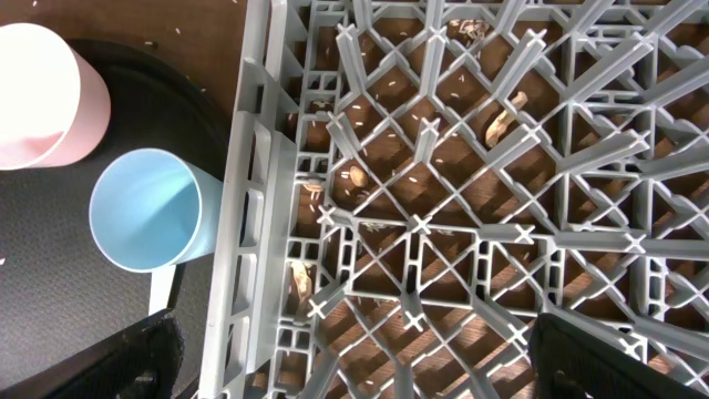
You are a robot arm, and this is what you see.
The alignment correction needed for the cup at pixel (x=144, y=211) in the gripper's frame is 15.1 centimeters to the left and 4.4 centimeters down.
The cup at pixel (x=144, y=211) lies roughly 22.3 centimeters from the fingertips.
